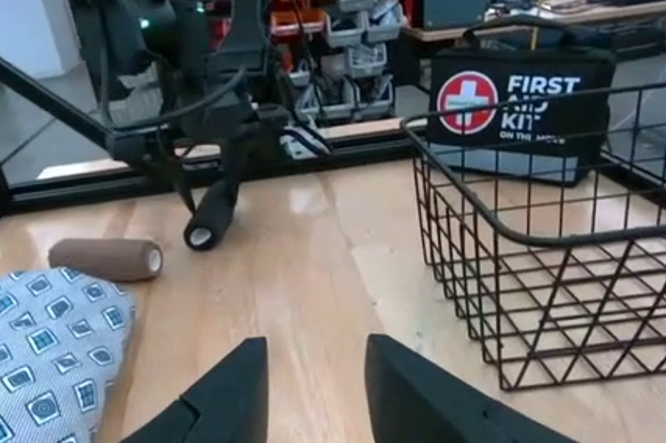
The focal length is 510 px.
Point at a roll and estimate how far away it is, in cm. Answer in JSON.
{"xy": [113, 259], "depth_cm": 46.0}
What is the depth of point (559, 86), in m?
0.494
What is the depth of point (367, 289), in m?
0.418
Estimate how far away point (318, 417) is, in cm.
30.9
